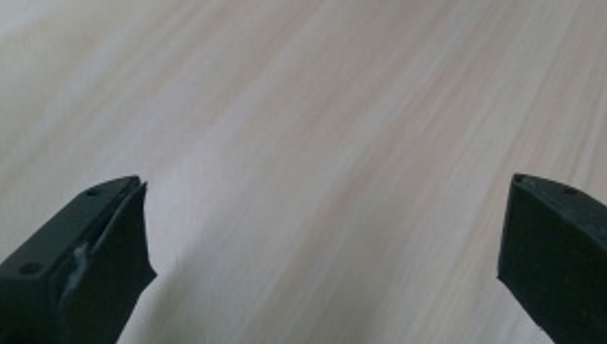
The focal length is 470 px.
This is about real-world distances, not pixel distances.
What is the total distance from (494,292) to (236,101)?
0.314 feet

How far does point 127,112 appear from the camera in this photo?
0.142m

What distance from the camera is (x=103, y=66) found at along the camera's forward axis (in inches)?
5.81

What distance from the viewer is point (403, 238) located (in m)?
0.139

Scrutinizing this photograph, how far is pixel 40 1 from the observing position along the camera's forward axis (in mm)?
154

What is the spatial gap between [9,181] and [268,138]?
75mm

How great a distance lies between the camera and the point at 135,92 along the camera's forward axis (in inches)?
5.73

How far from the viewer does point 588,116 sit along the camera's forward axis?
0.170 m

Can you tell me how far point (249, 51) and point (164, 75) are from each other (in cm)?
3.0

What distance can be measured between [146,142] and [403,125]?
0.082 metres

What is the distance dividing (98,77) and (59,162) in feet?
0.101

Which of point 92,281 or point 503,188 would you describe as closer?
point 92,281

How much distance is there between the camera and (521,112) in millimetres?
166

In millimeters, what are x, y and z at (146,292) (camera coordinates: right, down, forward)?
(-41, 32, 121)

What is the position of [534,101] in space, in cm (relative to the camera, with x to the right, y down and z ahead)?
(8.1, -2.5, 17.0)

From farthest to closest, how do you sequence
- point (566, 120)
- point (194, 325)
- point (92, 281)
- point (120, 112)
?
point (566, 120)
point (120, 112)
point (194, 325)
point (92, 281)

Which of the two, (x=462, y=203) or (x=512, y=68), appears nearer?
(x=462, y=203)

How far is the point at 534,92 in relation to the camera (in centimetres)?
17.1

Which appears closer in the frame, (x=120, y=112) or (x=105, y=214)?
(x=105, y=214)

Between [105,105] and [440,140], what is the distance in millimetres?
107

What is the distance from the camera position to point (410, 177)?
0.148 meters

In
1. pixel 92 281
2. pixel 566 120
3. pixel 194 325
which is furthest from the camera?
pixel 566 120

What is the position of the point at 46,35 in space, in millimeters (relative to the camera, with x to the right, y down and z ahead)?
(-84, -44, 149)
